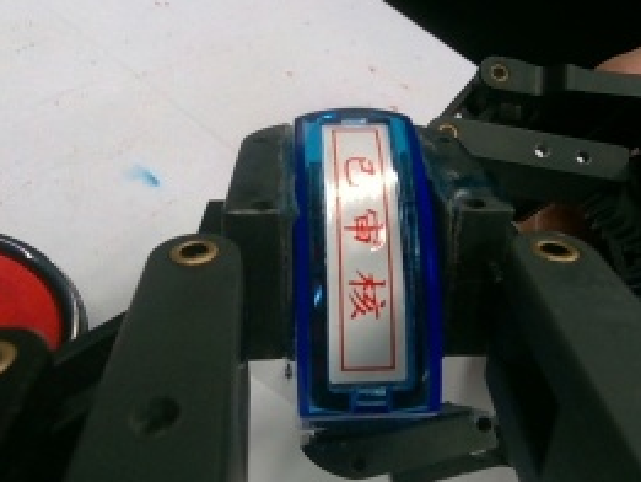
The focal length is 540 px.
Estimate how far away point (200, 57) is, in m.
0.283
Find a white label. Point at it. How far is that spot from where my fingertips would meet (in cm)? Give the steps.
Where the fingertips would meet: at (343, 184), depth ≈ 10.8 cm
White label: at (359, 178), depth ≈ 9.6 cm
Forward = object depth - fingertip depth = 9.6 - 10.8 = -1.2 cm
Right of the fingertips ≈ 0.2 cm
Down from the fingertips ≈ -0.1 cm
Distance = √(forward² + right² + down²) = √((-1.2)² + 0.2² + (-0.1)²) = 1.2 cm
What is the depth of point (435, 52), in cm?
44.0
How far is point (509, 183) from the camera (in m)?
0.135
